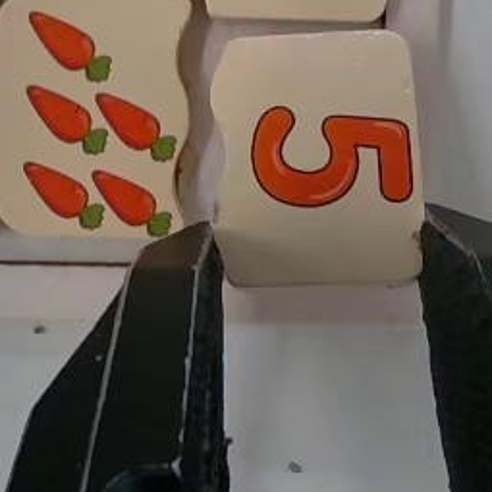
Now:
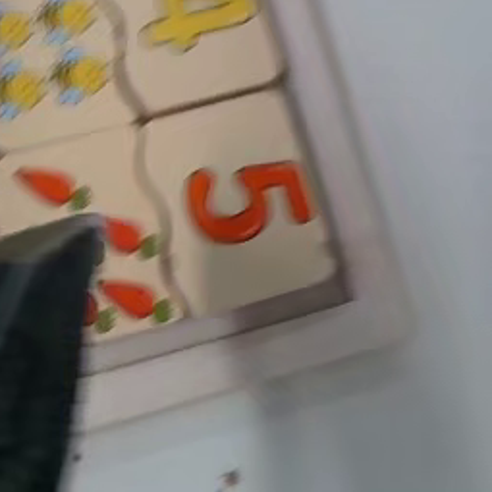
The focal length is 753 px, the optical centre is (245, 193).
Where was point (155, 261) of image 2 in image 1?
[167, 167]
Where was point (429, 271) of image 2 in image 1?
hidden
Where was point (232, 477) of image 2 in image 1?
hidden
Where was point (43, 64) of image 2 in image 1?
out of view
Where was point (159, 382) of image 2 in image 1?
hidden
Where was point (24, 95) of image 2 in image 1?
out of view
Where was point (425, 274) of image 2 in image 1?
hidden
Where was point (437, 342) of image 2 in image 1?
hidden
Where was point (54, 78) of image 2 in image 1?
out of view
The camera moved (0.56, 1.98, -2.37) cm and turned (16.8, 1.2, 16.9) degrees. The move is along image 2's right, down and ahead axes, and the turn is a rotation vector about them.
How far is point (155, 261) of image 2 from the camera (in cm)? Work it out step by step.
Same point in image 1: (167, 167)
Lens distortion: small
Corrected for the turn = (167, 167) rotated by (-16.8, -1.2, -16.9) degrees = (177, 417)
Shift in y = 417 - 261 = 156 px
Pixels from centre = 417 - 193 = 224 px
Depth = (focal length * move down - pixels from centre * move ahead) / shift = (753 * 1.98 - 224 * (-2.37)) / 156 = (1490.94 - (-530.88)) / 156 = 2021.82 / 156 = 13.0 cm
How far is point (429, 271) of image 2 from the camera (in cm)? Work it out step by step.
Same point in image 1: hidden, so can't triangulate
Depth by eye ~ 13.5 cm
